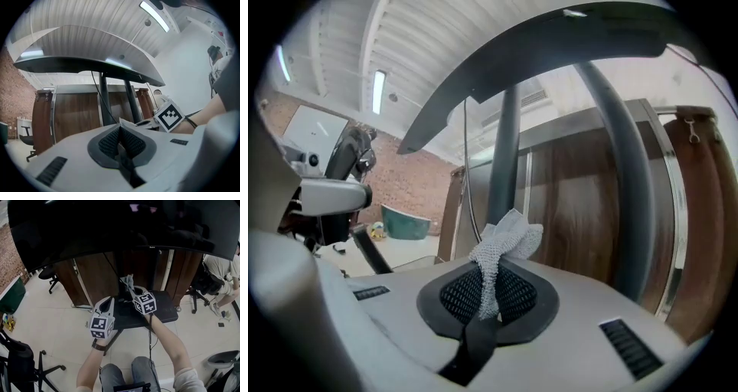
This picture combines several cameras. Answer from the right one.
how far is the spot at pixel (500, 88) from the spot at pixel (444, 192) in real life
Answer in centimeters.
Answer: About 409.0 cm apart.
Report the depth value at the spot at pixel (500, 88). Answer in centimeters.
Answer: About 16.7 cm.
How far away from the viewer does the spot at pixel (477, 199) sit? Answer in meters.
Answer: 0.509 m.
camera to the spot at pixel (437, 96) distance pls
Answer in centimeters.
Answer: I'd estimate 17.8 cm.
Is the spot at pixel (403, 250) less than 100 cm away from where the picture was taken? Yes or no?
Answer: No
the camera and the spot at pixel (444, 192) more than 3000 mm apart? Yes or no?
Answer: Yes
